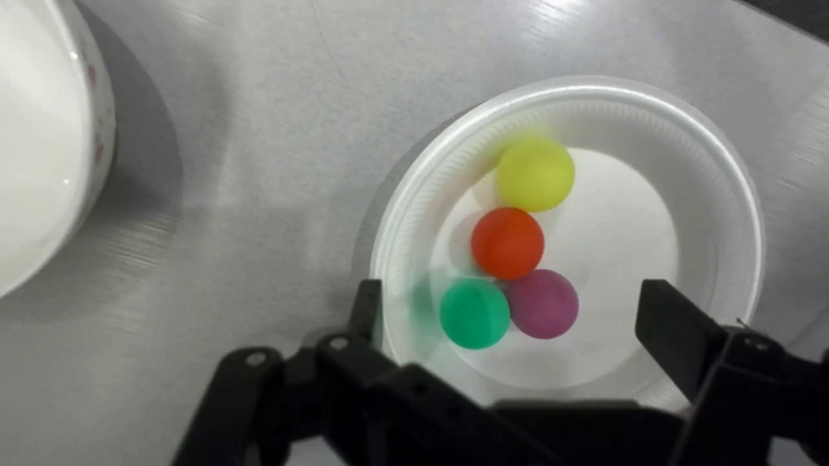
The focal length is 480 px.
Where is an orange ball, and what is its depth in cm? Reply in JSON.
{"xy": [508, 244], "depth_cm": 25.1}
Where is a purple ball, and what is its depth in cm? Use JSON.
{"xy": [547, 304], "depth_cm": 25.7}
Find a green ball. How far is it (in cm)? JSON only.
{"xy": [473, 314], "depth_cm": 25.7}
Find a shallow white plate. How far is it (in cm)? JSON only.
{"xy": [695, 182], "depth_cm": 26.6}
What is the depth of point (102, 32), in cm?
23.7
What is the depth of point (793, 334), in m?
0.322
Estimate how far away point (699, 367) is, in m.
0.127
